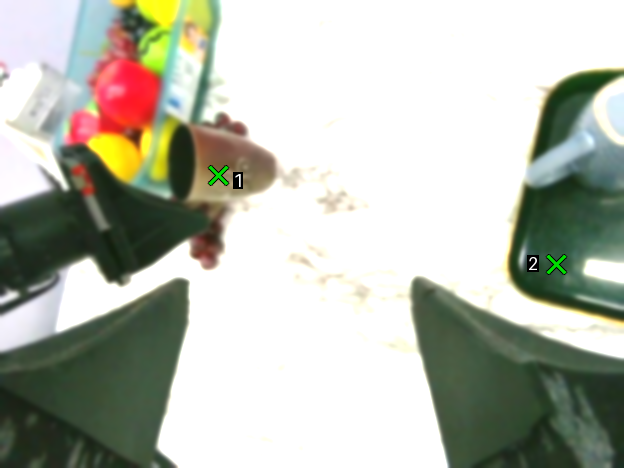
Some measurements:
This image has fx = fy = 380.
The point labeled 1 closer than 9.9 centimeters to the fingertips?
No.
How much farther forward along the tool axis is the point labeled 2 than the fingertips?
9.4 centimeters.
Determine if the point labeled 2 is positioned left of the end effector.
No.
